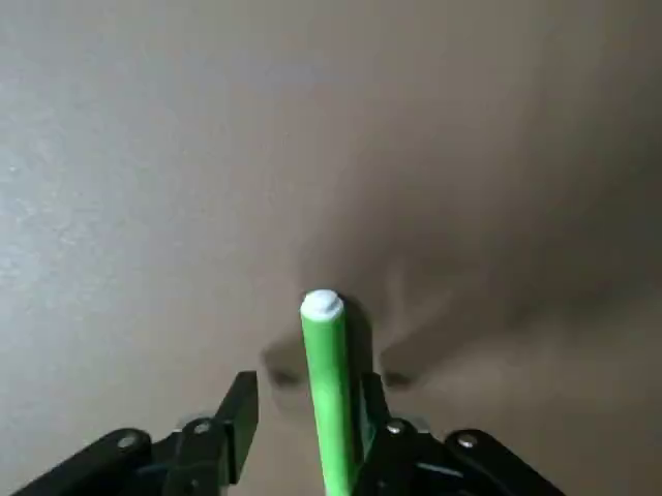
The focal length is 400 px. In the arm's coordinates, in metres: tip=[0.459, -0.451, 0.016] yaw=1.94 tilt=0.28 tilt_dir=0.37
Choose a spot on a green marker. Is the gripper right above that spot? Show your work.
Green marker: at (331, 383)
Going straight down, the gripper lands at: (310, 389)
Offset right in the image ≈ 0.008 m
Offset up in the image ≈ 0.004 m
Image right, in the arm's axes = (cos(yaw), sin(yaw)) = (cos(1.94), sin(1.94)) = (-0.361, 0.933)
Image up, in the arm's axes = (-sin(yaw), cos(yaw)) = (-0.933, -0.361)
Move = offset right · image right + offset up · image up = 0.008 · (-0.361, 0.933) + 0.004 · (-0.933, -0.361) = (-0.007, 0.006) m
Goal = tip + move = (0.459, -0.451) + (-0.007, 0.006) = (0.452, -0.445) m
Distance to move = √((-0.007)² + 0.006²) = 0.009 m
Lined up (within 0.02 m)? 0.009 < 0.02, so yes
